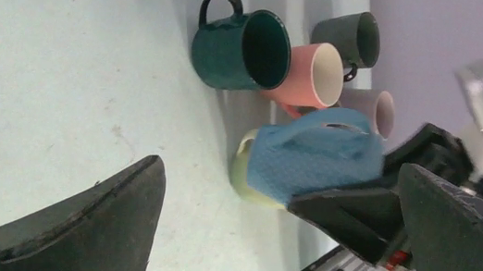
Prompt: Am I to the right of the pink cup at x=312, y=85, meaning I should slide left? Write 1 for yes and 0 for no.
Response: 0

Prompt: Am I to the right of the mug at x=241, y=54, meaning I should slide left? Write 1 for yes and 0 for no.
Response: 1

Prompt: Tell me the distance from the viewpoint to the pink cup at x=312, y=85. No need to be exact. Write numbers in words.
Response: forty-nine centimetres

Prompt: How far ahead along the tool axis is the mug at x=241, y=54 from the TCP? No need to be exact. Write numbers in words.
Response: twenty-four centimetres

